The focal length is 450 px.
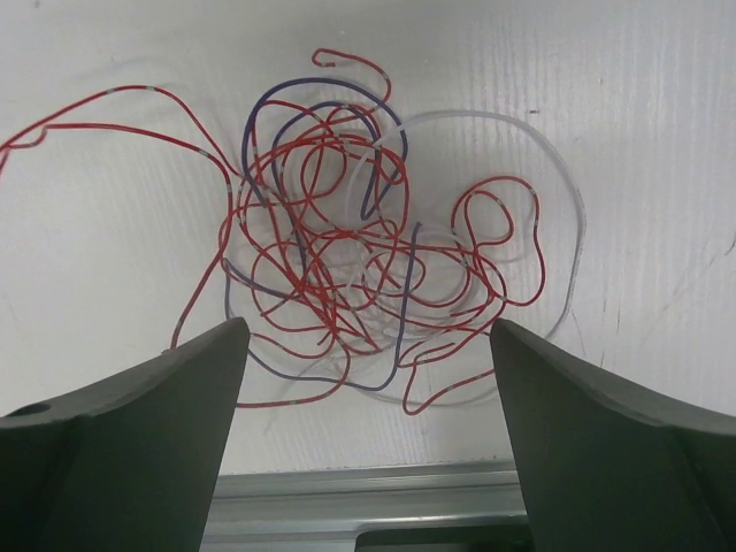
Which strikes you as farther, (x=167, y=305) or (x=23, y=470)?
(x=167, y=305)

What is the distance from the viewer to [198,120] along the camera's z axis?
199 millimetres

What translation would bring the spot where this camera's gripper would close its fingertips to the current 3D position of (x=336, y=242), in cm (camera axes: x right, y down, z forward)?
(-1.4, -3.6, 6.4)

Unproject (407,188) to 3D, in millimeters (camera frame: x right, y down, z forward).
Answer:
(17, -42, 201)

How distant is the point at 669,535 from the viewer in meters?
0.065

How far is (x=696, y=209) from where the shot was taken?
0.630 ft

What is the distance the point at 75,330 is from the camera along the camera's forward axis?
0.811ft

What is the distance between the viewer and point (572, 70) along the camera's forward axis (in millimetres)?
178

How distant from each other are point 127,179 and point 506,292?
0.189 m

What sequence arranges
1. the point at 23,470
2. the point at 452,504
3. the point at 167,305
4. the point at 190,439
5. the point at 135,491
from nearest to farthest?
the point at 23,470
the point at 135,491
the point at 190,439
the point at 167,305
the point at 452,504

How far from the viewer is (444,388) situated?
23.7 centimetres

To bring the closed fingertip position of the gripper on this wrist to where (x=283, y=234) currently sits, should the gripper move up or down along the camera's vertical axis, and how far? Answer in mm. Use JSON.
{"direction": "up", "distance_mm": 40}

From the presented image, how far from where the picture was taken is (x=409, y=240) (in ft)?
0.687

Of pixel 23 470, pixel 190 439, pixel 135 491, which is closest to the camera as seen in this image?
pixel 23 470

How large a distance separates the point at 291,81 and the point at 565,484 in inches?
6.94

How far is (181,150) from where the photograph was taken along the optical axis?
0.672 feet

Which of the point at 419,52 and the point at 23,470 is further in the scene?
the point at 419,52

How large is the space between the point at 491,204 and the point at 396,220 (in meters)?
0.043

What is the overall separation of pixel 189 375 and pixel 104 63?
6.57 inches

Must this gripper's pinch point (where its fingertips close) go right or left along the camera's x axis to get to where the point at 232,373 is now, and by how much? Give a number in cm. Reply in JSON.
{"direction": "left", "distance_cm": 4.0}

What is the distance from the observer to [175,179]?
0.689 ft

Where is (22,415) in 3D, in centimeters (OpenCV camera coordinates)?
(-5.5, 2.1, 7.0)

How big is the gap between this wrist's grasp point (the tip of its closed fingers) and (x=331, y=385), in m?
0.103

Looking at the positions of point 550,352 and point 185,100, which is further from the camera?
point 185,100

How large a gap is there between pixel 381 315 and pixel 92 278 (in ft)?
0.502

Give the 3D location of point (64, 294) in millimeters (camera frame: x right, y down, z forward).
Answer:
(-164, 7, 240)

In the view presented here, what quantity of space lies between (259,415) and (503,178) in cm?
18.2
